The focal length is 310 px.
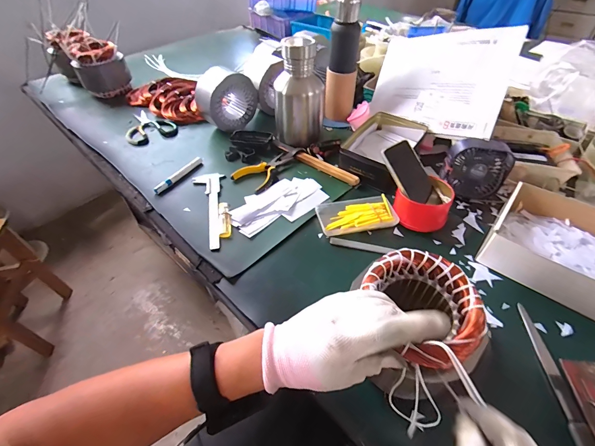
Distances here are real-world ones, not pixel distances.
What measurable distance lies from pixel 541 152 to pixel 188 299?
1.38 m

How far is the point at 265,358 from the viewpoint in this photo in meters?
0.29

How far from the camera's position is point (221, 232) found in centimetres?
59.0

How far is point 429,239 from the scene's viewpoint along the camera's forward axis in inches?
23.09

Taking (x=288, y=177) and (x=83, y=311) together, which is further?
(x=83, y=311)

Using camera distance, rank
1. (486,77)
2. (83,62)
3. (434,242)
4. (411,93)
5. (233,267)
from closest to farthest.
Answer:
(233,267), (434,242), (486,77), (411,93), (83,62)

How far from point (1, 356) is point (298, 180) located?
139.3 centimetres

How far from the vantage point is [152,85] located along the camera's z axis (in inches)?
39.62

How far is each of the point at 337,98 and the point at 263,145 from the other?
0.875 ft

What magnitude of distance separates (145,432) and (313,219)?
0.42 meters

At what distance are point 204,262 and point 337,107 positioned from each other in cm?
59.2

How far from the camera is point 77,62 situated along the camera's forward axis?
36.55 inches

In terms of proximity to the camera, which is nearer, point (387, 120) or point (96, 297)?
point (387, 120)

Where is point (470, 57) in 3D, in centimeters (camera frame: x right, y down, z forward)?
(39.8, -38.2, 70.3)

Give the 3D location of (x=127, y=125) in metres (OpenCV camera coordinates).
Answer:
(-0.485, -0.279, 0.879)

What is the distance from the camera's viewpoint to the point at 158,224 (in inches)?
24.00

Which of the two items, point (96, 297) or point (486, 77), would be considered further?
point (96, 297)

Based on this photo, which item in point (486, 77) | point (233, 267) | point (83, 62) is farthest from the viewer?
point (83, 62)

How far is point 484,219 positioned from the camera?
626 mm

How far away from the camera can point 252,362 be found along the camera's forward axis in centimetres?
30.0

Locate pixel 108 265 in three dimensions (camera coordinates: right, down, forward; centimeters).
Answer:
(-89.9, 20.1, 146.4)

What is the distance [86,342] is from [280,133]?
1166 mm

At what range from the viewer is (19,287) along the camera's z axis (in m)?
1.37
